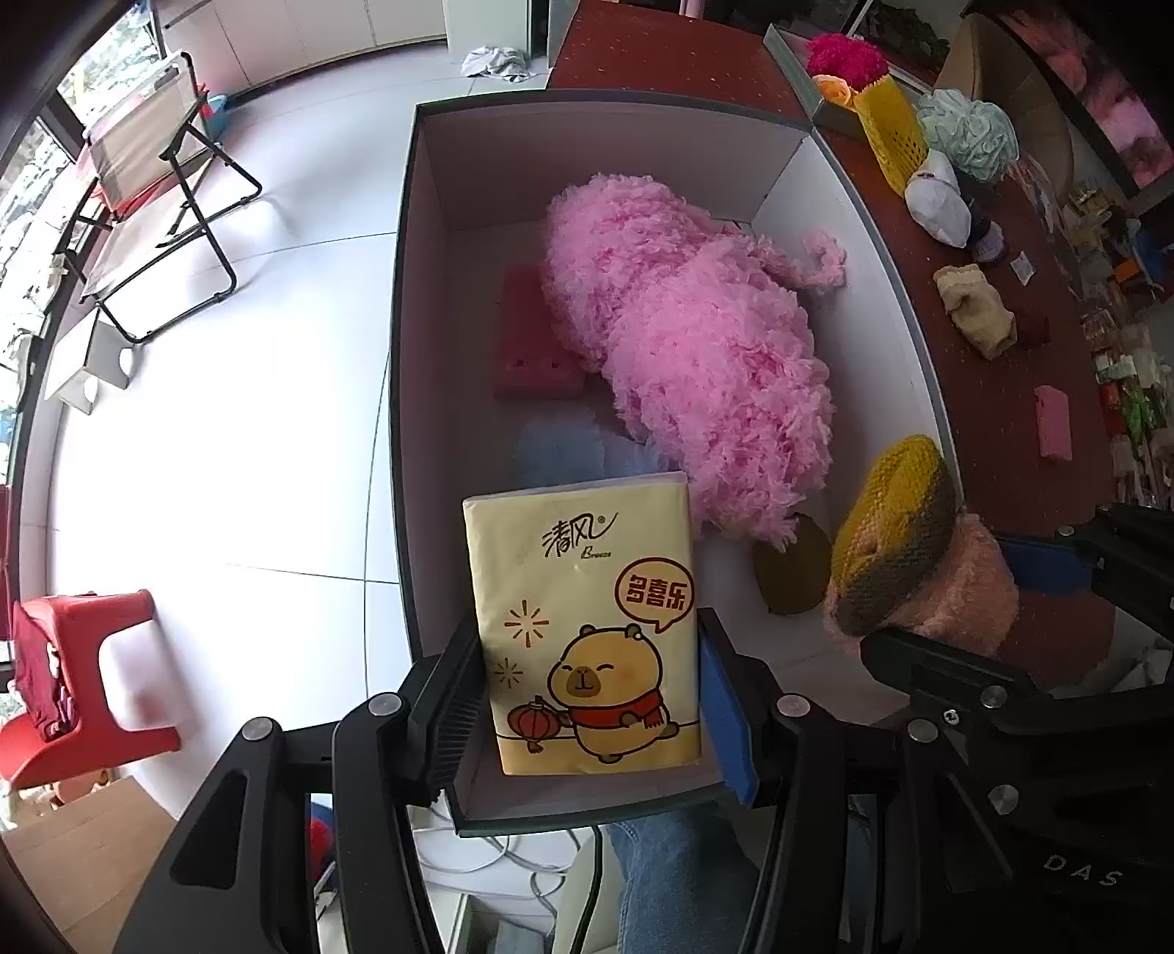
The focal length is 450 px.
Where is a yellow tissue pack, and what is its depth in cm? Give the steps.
Pixel: (585, 594)
Opposite edges: (481, 642), (695, 616)
Size in the image = √((695 − 481)² + (642 − 616)²) = 216 px
True size ≈ 4.6 cm
Depth = focal length × true size ÷ size in the image = 450 × 4.6 ÷ 216 = 9.6 cm
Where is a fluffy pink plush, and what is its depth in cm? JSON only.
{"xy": [670, 303], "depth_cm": 14.0}
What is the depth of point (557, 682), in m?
0.09
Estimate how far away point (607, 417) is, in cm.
20.2
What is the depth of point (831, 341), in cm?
18.7
